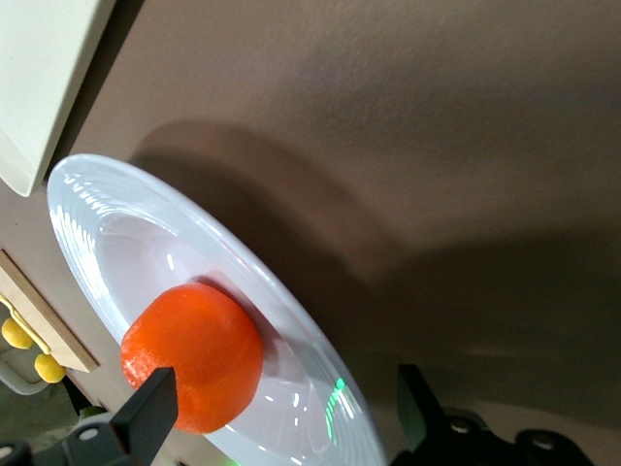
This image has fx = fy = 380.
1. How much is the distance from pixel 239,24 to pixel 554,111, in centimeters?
9.0
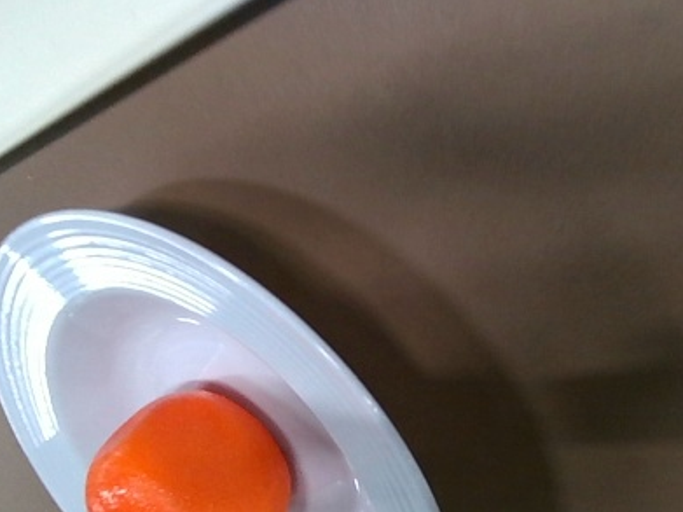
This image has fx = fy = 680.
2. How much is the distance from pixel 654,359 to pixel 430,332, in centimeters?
6.4
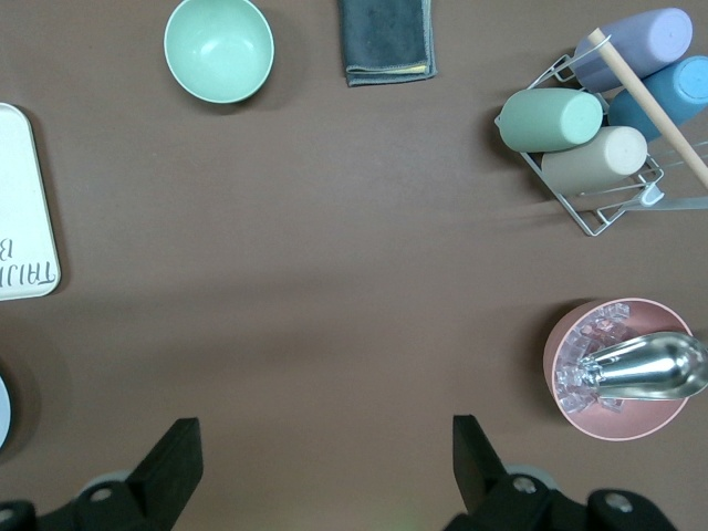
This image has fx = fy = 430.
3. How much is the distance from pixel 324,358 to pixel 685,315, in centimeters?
55.1
